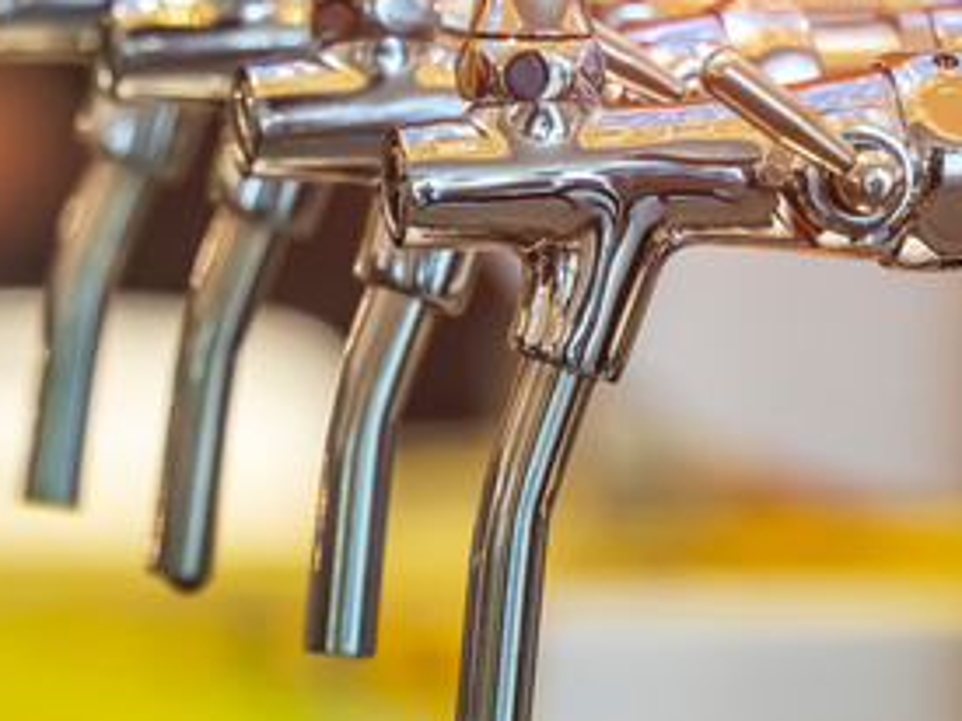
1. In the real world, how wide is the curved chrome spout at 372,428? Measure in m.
0.01 m
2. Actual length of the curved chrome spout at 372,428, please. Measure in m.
0.07 m
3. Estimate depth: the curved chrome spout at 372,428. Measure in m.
0.80 m
